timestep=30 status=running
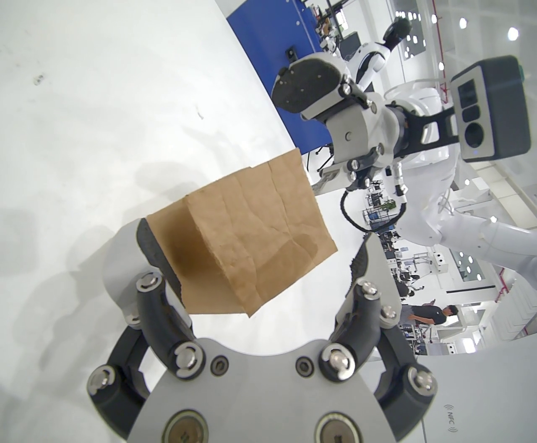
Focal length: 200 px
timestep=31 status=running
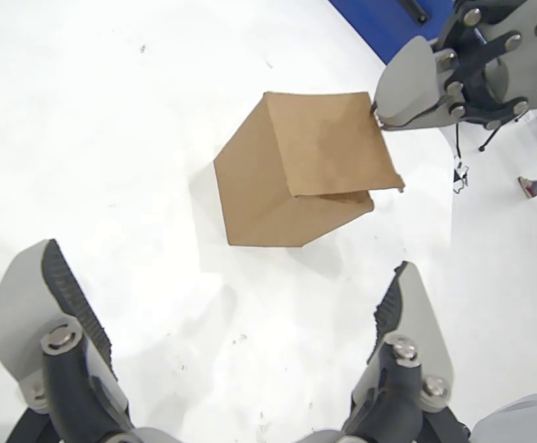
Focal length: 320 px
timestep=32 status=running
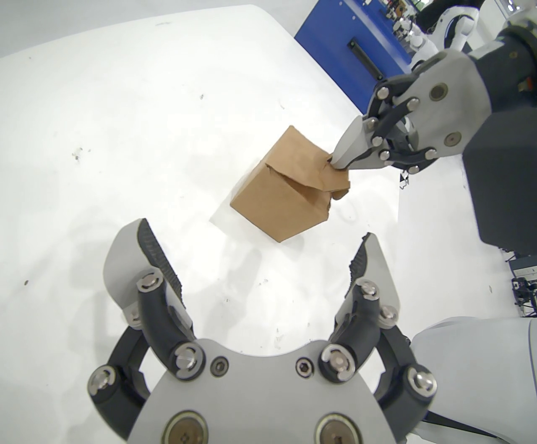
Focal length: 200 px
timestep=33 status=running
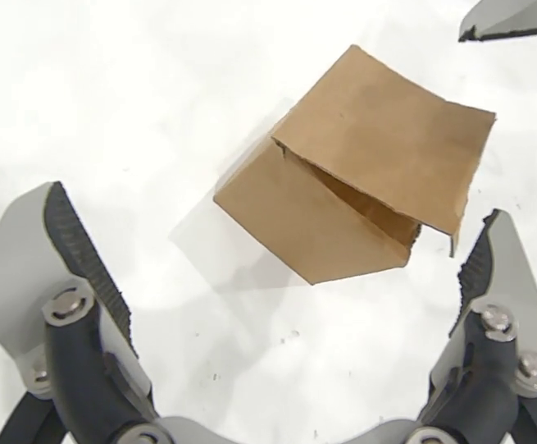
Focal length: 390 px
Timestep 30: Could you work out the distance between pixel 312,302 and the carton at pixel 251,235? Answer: approx 33.6 cm
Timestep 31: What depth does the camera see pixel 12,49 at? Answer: Roughly 20.8 cm from the viewpoint.
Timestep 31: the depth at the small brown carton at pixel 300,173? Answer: I'd estimate 19.9 cm.
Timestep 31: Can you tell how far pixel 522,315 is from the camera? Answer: Maybe 242.2 cm.
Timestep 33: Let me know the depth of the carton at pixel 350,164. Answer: Looks like 15.2 cm.
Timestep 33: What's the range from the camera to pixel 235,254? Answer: Estimated at 22.5 cm.
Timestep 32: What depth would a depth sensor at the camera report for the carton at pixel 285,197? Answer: Roughly 19.5 cm from the viewpoint.
